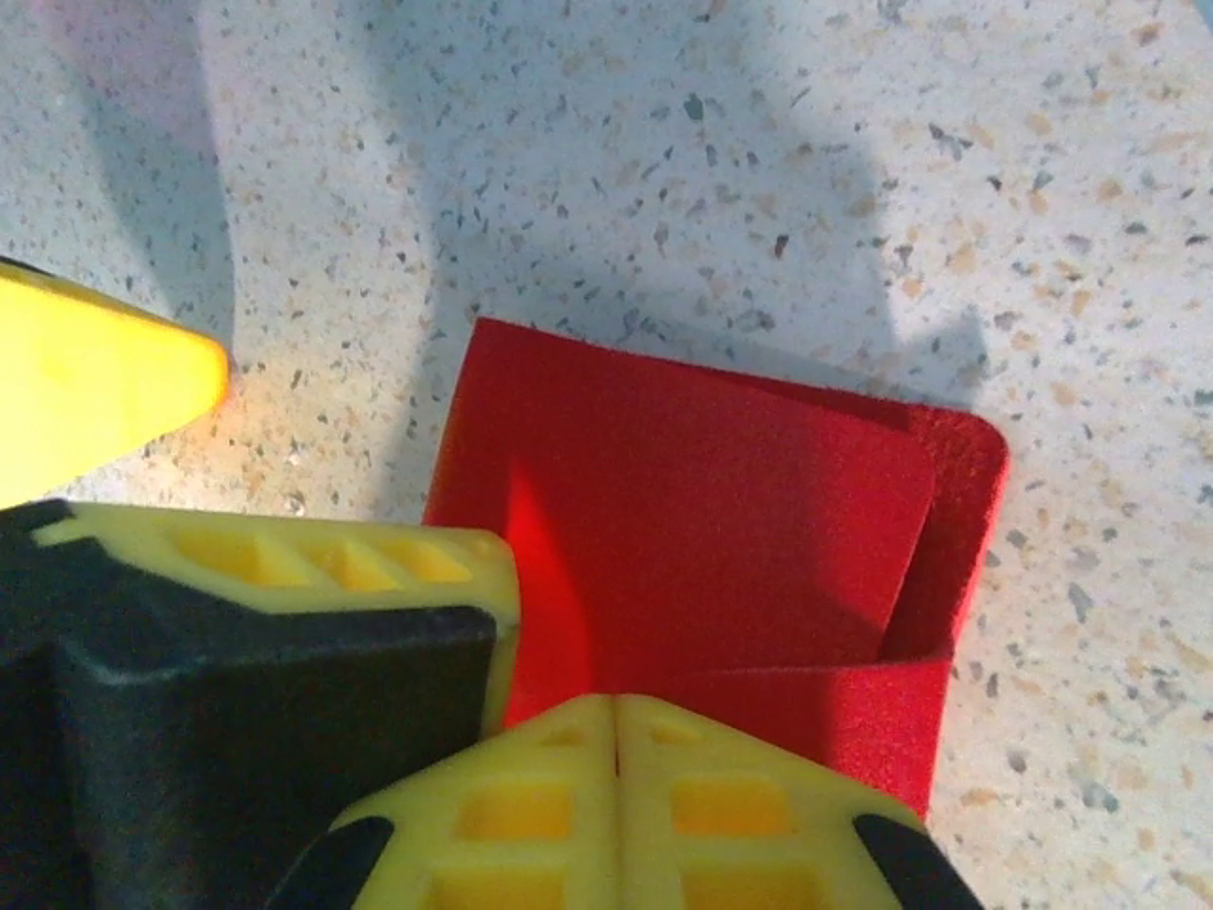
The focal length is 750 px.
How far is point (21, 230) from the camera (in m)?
0.221
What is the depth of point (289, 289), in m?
0.162
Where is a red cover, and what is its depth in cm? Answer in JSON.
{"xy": [747, 550], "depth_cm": 9.8}
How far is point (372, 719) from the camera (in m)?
0.063
